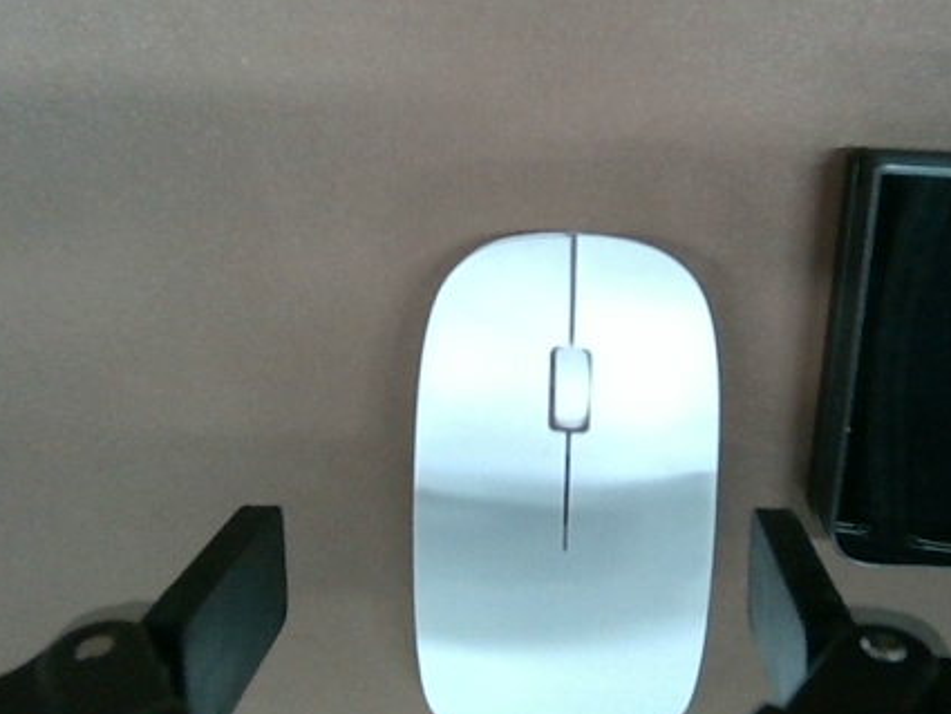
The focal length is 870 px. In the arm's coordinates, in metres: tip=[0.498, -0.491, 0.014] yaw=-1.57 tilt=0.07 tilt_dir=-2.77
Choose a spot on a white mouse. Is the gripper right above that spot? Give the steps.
White mouse: at (567, 518)
Going straight down, the gripper lands at: (516, 565)
Offset right in the image ≈ 0.009 m
Offset up in the image ≈ 0.012 m
Image right, in the arm's axes = (cos(yaw), sin(yaw)) = (cos(-1.57), sin(-1.57)) = (0.001, -1.000)
Image up, in the arm's axes = (-sin(yaw), cos(yaw)) = (1.000, 0.001)
Move = offset right × image right + offset up × image up = 0.009 × (0.001, -1.000) + 0.012 × (1.000, 0.001) = (0.012, -0.009) m
New position = tip + move = (0.498, -0.491) + (0.012, -0.009) = (0.510, -0.500) m
Length of the move = √(0.012² + (-0.009)²) = 0.015 m
Lined up (within 0.02 m)? 0.015 < 0.02, so yes
